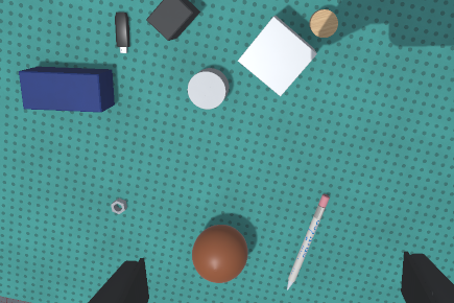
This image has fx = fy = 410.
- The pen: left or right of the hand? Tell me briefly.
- Right for the pen.
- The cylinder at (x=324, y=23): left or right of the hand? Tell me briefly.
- Right for the cylinder at (x=324, y=23).
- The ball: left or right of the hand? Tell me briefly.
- Left for the ball.
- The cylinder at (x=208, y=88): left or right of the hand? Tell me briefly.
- Left for the cylinder at (x=208, y=88).
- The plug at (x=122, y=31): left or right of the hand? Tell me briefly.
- Left for the plug at (x=122, y=31).
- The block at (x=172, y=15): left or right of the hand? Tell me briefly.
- Left for the block at (x=172, y=15).
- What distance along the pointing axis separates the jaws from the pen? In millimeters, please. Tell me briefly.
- The pen: 321 millimetres.
